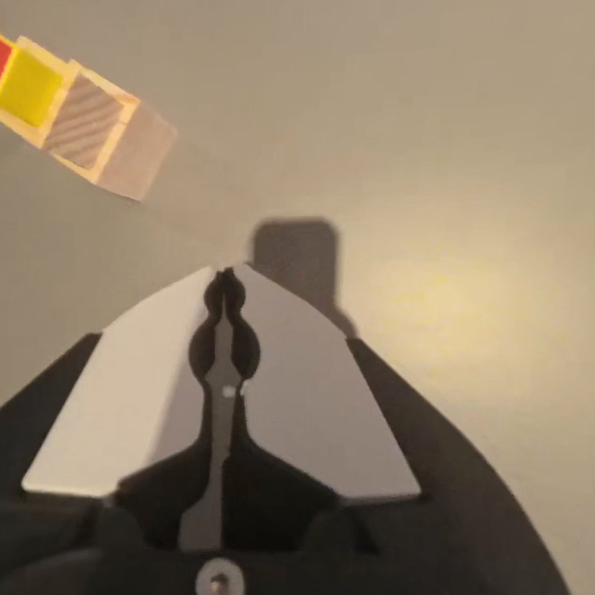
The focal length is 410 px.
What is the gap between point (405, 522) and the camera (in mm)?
64

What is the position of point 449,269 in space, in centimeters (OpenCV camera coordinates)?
(7.5, -1.4, 23.5)

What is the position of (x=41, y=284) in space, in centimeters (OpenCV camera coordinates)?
(-18.8, -0.9, 27.2)

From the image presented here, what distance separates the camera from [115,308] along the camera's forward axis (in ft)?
0.867

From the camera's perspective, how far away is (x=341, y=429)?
76 mm

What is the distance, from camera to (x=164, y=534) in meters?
0.262

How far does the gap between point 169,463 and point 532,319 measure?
0.213 metres

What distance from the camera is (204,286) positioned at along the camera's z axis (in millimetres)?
110

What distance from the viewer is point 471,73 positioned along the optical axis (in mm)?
230

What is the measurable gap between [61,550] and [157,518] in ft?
0.063

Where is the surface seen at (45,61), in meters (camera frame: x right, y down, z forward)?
(-0.114, -0.106, 0.169)

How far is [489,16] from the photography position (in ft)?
0.748

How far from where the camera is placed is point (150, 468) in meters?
0.063

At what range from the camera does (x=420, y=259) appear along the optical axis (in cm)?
23.6
